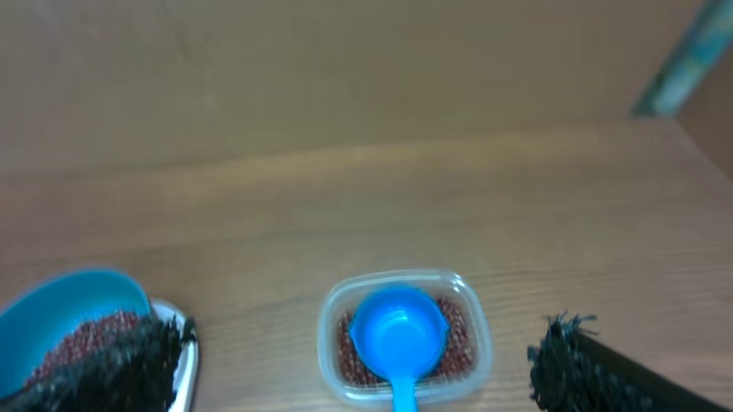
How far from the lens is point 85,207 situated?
571 mm

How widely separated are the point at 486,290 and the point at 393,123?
29.2 centimetres

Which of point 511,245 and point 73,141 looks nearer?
point 511,245

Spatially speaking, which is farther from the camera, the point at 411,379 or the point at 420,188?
the point at 420,188

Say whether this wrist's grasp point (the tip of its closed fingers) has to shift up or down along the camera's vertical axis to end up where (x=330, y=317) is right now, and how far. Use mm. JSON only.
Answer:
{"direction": "down", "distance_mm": 79}

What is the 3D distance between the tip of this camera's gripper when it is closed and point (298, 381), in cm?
35.1

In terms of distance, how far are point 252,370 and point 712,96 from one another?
2.419 feet

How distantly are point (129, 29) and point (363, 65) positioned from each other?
0.955 ft

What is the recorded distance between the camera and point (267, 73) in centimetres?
50.8

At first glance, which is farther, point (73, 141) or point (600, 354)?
point (73, 141)

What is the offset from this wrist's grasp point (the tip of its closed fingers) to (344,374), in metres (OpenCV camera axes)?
(-0.019, 0.137, 0.277)

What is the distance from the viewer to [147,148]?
59.1 centimetres

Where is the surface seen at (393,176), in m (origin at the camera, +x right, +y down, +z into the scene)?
(0.046, -0.042, 0.568)

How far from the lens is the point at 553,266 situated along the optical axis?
0.46 meters

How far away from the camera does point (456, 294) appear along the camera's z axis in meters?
0.39

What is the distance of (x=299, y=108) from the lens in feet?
1.82

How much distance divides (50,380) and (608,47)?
2.139 ft

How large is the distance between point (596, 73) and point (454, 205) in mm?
293

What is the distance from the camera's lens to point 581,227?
493 millimetres

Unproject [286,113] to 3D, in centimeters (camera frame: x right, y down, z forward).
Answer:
(-11.6, -13.7, 56.3)

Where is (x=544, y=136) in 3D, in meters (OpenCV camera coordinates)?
(0.293, -0.109, 0.598)

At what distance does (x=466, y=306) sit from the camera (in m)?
0.39

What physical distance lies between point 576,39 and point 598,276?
31.8 cm

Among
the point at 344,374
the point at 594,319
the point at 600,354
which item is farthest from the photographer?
the point at 594,319

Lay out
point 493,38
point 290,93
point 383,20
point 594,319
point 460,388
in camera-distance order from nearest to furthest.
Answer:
point 460,388 → point 594,319 → point 383,20 → point 493,38 → point 290,93

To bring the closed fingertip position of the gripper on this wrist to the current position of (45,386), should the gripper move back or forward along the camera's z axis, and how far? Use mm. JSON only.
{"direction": "back", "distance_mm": 35}

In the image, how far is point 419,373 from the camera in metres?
0.32
